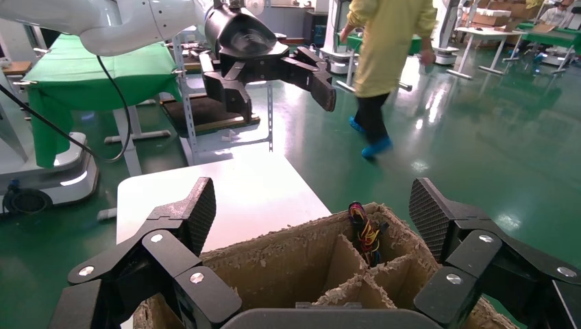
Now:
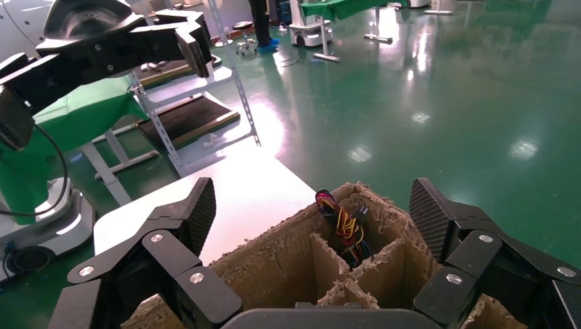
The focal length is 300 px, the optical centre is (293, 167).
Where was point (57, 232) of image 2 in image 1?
[61, 183]
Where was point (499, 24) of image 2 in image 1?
[511, 100]
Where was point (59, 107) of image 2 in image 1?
[107, 69]
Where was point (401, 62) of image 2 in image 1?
[414, 110]
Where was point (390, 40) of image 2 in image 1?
[410, 87]
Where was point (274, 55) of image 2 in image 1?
hidden
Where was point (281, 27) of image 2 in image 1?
[311, 48]
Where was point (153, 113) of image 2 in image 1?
[187, 97]
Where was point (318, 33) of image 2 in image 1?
[346, 63]
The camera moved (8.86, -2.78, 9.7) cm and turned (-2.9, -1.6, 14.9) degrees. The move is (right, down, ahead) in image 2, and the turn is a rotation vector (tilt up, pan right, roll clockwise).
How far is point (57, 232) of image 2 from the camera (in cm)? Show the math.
Match in image 1: (61, 183)
Lens distortion: small
Without the rotation = (61, 183) rotated by (2.9, 1.6, -14.9) degrees = (85, 224)
Disparity in x = 85 - 57 = 28 px
Pixels from centre = 85 - 293 = -208 px
Depth = (focal length * move right - pixels from centre * move ahead) / disparity = (300 * 8.86 - (-208) * 9.7) / 28 = (2658 - (-2017.6)) / 28 = 4675.6 / 28 = 167.0 cm
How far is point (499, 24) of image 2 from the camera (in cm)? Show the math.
Match in image 1: (511, 100)
Lens distortion: small
Without the rotation = (511, 100) rotated by (2.9, 1.6, -14.9) degrees = (500, 25)
Disparity in x = 500 - 499 = 1 px, too small to triangulate
Depth ~ 401.7 cm
